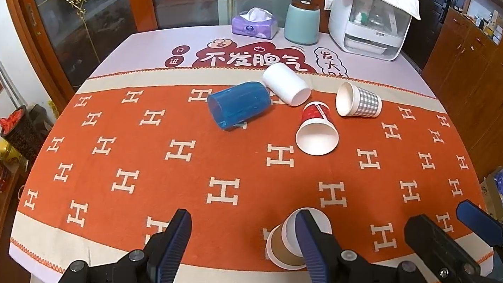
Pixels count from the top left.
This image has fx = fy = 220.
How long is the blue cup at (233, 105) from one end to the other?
11.4 centimetres.
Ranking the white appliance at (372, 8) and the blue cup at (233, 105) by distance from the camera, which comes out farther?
The white appliance.
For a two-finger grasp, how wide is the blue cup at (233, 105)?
6.7 centimetres.
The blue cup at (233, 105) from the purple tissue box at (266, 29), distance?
40.4 centimetres.
